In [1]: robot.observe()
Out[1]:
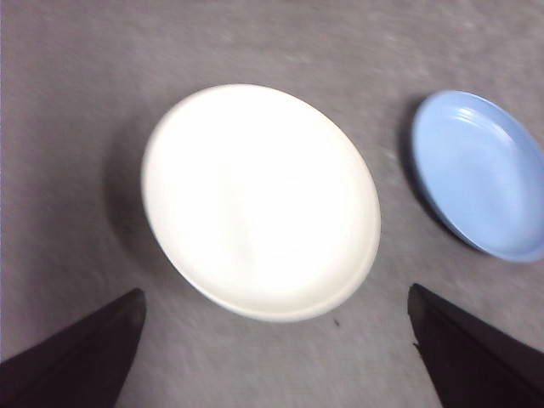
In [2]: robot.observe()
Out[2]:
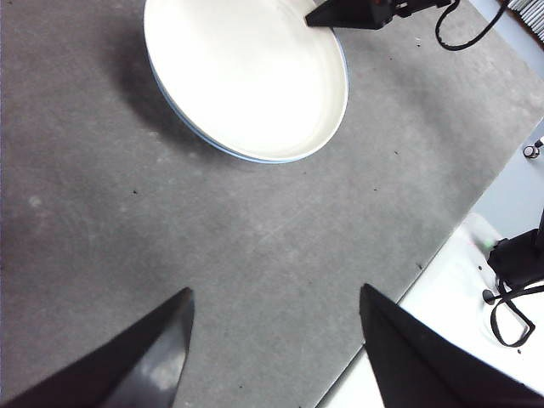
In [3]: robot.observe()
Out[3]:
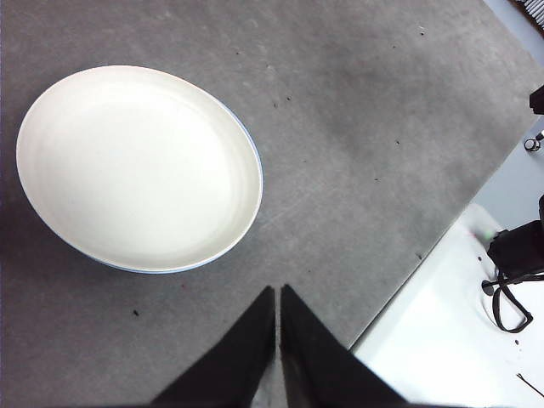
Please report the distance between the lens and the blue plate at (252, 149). roughly 39.5 cm
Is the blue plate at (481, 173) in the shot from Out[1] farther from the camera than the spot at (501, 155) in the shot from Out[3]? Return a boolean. false
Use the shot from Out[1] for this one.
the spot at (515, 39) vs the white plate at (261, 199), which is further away the spot at (515, 39)
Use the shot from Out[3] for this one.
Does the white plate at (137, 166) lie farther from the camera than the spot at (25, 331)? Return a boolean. true
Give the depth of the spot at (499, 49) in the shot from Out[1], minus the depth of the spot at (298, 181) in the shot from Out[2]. 13.4 cm
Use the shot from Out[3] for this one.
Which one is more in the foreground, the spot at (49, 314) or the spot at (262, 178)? the spot at (49, 314)
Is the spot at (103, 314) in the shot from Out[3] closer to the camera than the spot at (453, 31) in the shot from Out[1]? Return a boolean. true
